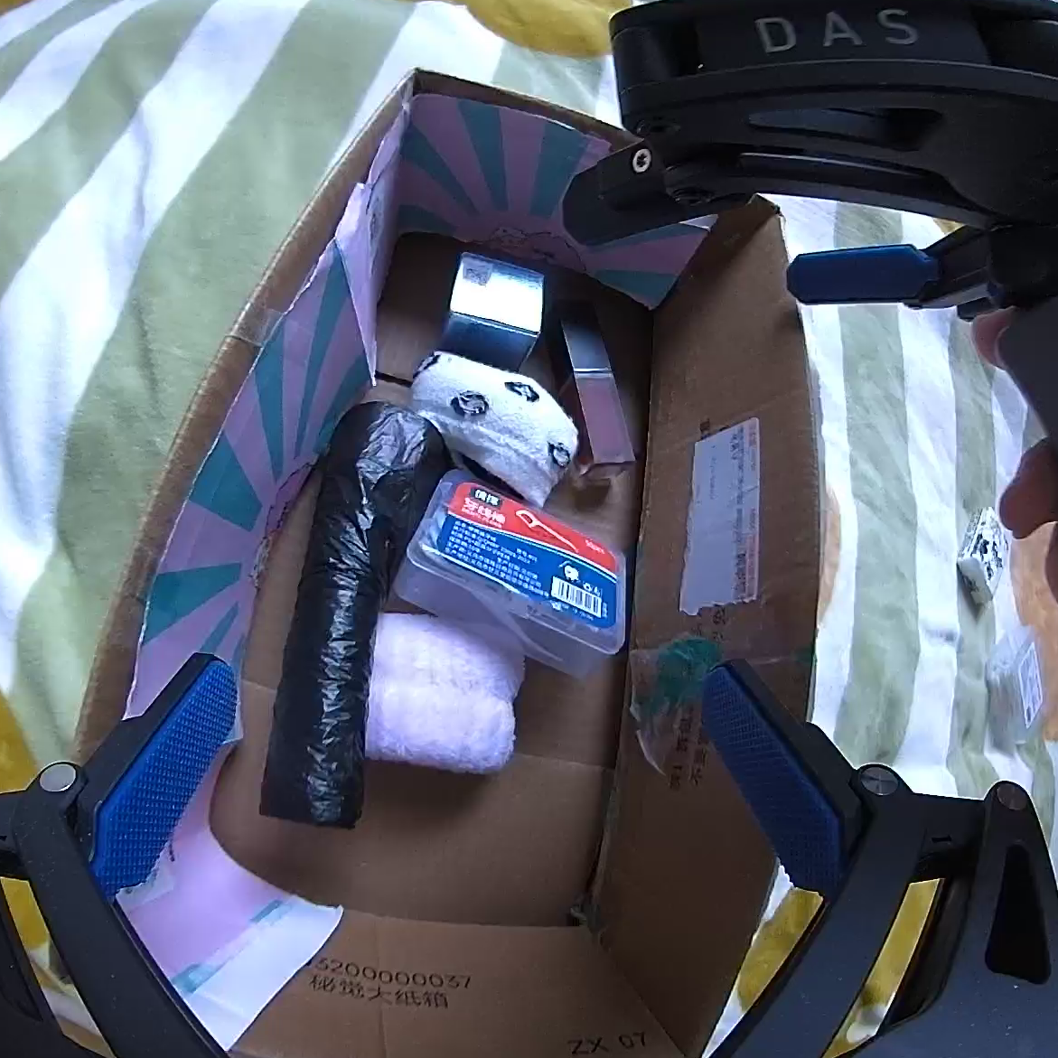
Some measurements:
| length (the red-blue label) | 0.067 meters |
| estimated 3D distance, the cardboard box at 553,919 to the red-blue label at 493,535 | 0.160 meters |
